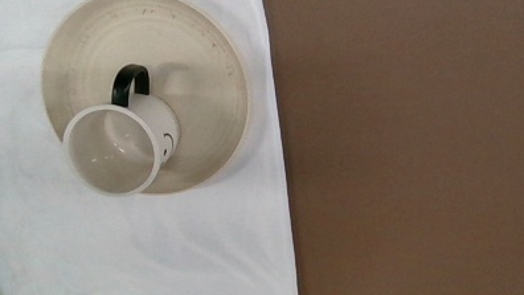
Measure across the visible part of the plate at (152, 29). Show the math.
Physical size: about 22.6 cm
Edge pixels: (57, 29), (238, 142)
Apparent size = sqrt((238 - 57)^2 + (142 - 29)^2) = 213 px
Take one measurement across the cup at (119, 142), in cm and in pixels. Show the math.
Physical size: about 11.2 cm
Edge pixels: (83, 179), (161, 101)
Apparent size = sqrt((161 - 83)^2 + (179 - 101)^2) = 110 px
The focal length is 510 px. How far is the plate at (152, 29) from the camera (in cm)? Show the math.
Depth = focal length * physical size / apparent size = 510 * 22.6 / 213 = 54.1 cm
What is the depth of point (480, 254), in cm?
62.9
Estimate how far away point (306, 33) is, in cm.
55.6
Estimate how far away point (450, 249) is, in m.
0.63
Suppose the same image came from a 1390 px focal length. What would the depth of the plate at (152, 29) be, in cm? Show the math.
Depth = focal length * physical size / apparent size = 1390 * 22.6 / 213 = 147.5 cm
